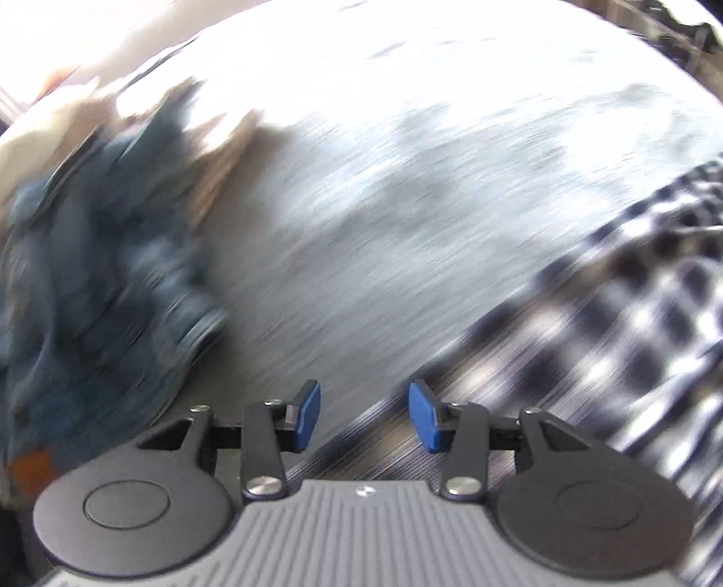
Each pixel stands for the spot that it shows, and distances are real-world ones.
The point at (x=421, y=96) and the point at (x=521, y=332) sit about 27.7 cm from each other.
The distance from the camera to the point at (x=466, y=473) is 6.4 cm.
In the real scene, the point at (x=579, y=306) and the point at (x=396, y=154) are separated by 20.0 cm, point to point.
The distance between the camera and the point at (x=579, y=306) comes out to 20.1 cm.
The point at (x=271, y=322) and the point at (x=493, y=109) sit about 31.1 cm from each other.
